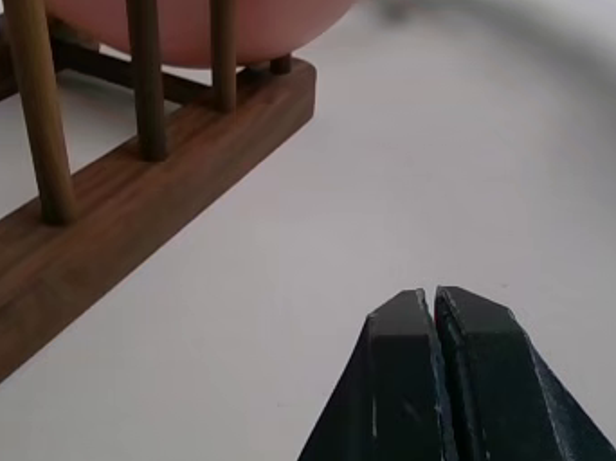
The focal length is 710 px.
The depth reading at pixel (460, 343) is 8 centimetres.
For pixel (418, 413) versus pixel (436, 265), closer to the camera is pixel (418, 413).
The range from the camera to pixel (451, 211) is 23 centimetres.
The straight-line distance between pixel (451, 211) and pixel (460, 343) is 16 centimetres.
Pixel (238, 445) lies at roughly 15 centimetres from the camera.
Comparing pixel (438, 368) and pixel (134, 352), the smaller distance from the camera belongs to pixel (438, 368).
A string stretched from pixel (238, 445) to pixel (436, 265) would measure 8 centimetres.
